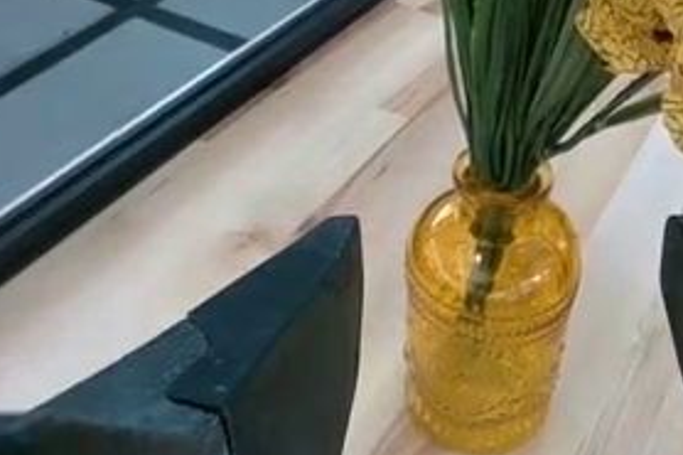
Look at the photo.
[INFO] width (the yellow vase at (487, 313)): 5.6 cm
